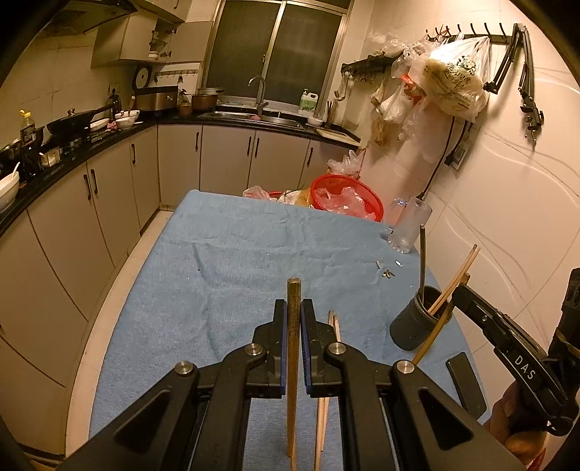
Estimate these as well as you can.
Give me the direct distance from the dark round holder located at [420, 319] to the blue cloth located at [225, 260]. (Unit: mm)
=> 366 mm.
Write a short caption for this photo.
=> A gripper reaches over a blue-covered table with wooden sticks in a kitchen.
Quick one: the blue cloth located at [225, 260] or the spot at pixel [368, 337], which is farther out from the camera?
=> The blue cloth located at [225, 260].
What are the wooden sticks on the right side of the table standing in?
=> A dark round holder
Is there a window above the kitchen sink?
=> Yes, there is.
How far away does the red basket located at [347, 197] sit from the point where this was shot? (Unit: mm)
=> 809 mm.
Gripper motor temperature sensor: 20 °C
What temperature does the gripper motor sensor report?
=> The gripper motor sensor reports 20 °C.
How much further away from here is the spot at pixel [129, 215] than the dark round holder located at [420, 319]? (Unit: mm)
=> 849 mm.
